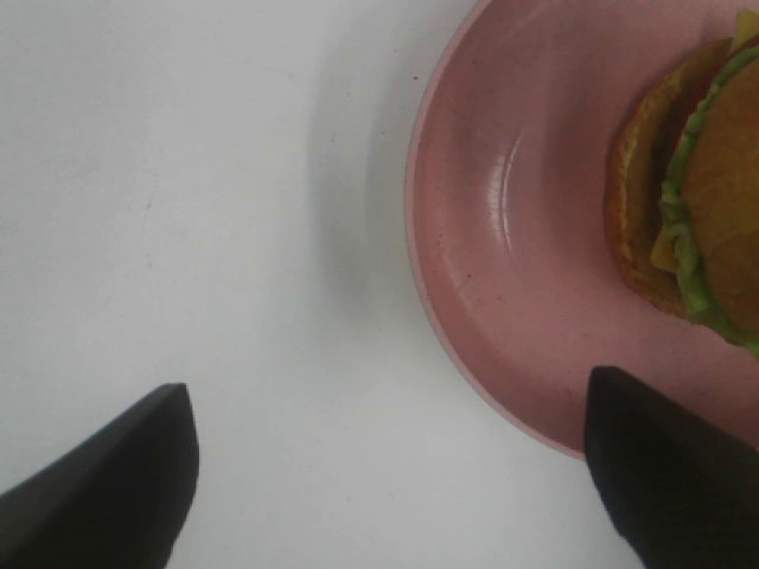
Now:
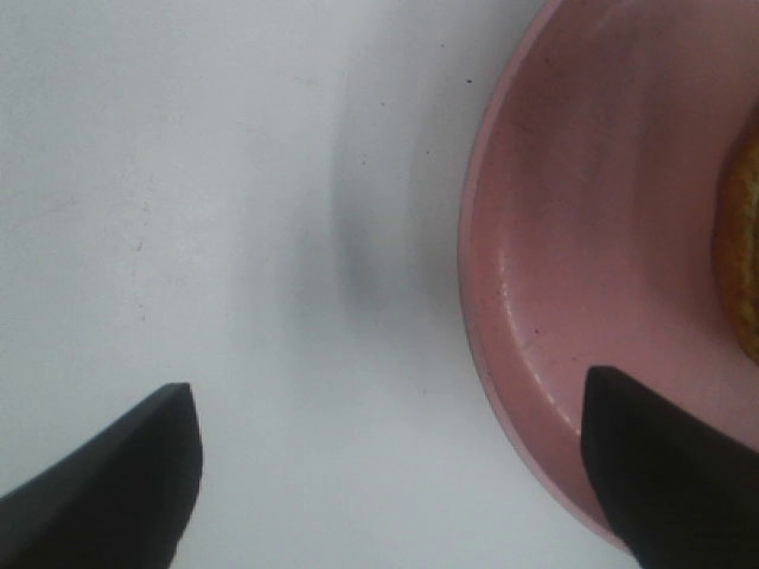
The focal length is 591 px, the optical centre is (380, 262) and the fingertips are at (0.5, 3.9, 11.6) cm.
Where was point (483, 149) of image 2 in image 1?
[423, 125]
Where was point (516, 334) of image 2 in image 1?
[453, 278]
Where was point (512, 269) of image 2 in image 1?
[449, 226]
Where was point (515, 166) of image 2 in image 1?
[448, 141]
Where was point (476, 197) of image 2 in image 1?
[416, 166]
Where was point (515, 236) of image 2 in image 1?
[450, 200]
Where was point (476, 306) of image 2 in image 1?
[419, 253]
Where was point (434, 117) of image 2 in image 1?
[388, 105]
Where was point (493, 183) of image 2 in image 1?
[431, 154]
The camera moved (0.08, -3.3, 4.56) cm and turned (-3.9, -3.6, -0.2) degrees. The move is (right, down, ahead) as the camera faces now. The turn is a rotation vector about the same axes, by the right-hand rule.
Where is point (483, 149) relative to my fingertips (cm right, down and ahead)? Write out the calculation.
Same point in image 1: (423, 125)
Lens distortion: small
Corrected for the turn = (423, 125) rotated by (3.9, 3.6, 0.2) degrees = (462, 81)
Disparity in y = 81 - 149 = -68 px
Pixels from centre = 81 - 262 = -181 px
Depth = (focal length * move down - pixels from centre * move ahead) / disparity = (591 * (-3.3) - (-181) * 4.56) / (-68) = (-1950.3 - (-825.36)) / (-68) = -1124.94 / (-68) = 16.5 cm
Right of the camera = (x - centre x) * depth / focal length = (483 - 380) * 16.5 / 591 = 2.9 cm
Down from the camera = (y - centre y) * depth / focal length = (149 - 262) * 16.5 / 591 = -3.2 cm
Offset = (right, down, depth) - fingertips = (2.9, -3.2, 16.5) - (0.5, 3.9, 11.6) = (2.4, -7.1, 4.9) cm
Is that point where the fingertips would close? no
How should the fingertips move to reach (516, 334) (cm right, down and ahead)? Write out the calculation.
Same point in image 1: (453, 278)
Lens distortion: small
Corrected for the turn = (453, 278) rotated by (3.9, 3.6, 0.2) degrees = (491, 238)
Disparity in y = 238 - 334 = -96 px
Pixels from centre = 238 - 262 = -24 px
Depth = (focal length * move down - pixels from centre * move ahead) / disparity = (591 * (-3.3) - (-24) * 4.56) / (-96) = (-1950.3 - (-109.44)) / (-96) = -1840.86 / (-96) = 19.2 cm
Right of the camera = (x - centre x) * depth / focal length = (516 - 380) * 19.2 / 591 = 4.4 cm
Down from the camera = (y - centre y) * depth / focal length = (334 - 262) * 19.2 / 591 = 2.3 cm
Offset = (right, down, depth) - fingertips = (4.4, 2.3, 19.2) - (0.5, 3.9, 11.6) = (3.9, -1.6, 7.6) cm
Is that point where the fingertips would close? no
